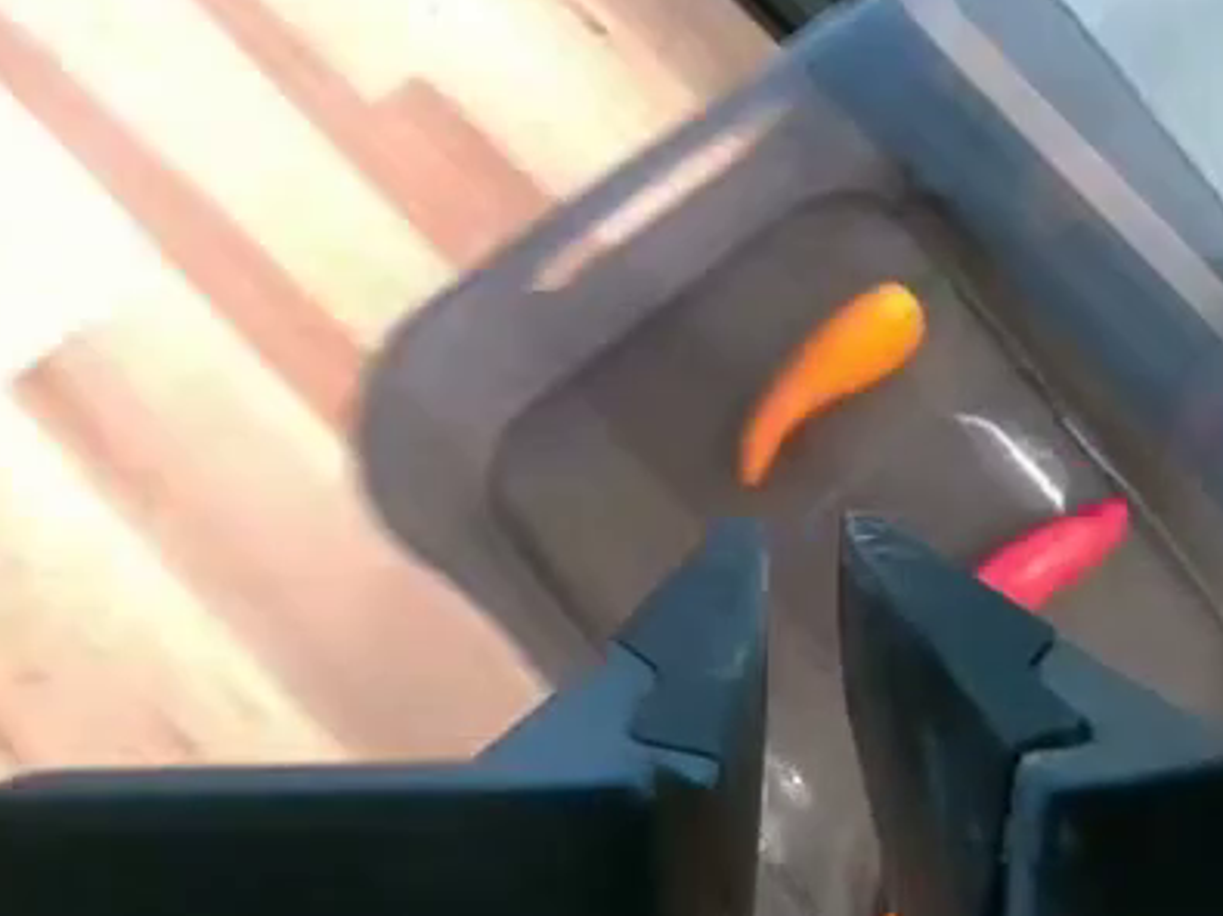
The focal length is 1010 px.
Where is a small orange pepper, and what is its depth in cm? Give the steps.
Position in the image: (868, 338)
Endpoints: (742, 442), (914, 301)
Size in pixels = sqrt((914 - 742)^2 + (442 - 301)^2) = 222 px
Actual size: about 5.0 cm
Distance = focal length * actual size / size in pixels = 1010 * 5.0 / 222 = 22.7 cm
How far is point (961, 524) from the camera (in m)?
0.235
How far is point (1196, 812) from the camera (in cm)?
4.2
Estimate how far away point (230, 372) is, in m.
0.220
